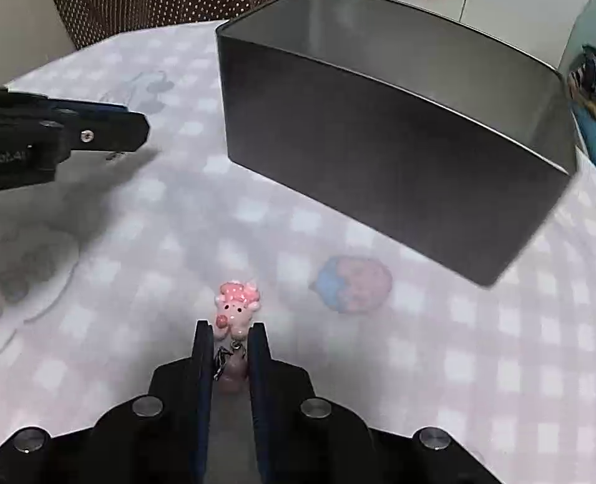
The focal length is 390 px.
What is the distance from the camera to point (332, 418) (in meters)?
0.07

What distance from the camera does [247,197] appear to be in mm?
171

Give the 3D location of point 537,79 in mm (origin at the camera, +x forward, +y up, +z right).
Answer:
(154, 78, 125)

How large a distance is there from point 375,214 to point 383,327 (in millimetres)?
47

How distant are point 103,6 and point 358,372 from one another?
0.82 metres

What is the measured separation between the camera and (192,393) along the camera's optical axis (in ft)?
0.27

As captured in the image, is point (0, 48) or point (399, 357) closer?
point (399, 357)

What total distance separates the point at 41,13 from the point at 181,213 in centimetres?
80.9

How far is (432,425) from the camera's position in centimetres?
11.8

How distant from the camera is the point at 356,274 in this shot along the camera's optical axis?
0.496ft

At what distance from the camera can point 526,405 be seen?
12.2cm

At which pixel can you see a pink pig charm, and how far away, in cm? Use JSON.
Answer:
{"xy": [235, 305], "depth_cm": 13.5}

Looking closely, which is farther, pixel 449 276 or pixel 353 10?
pixel 353 10

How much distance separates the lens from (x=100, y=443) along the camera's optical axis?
0.190ft

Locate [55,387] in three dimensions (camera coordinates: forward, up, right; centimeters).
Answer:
(11.2, -5.4, -8.5)

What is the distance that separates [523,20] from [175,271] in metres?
1.31

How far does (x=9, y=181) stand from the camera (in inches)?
3.11

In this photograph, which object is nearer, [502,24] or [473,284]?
[473,284]
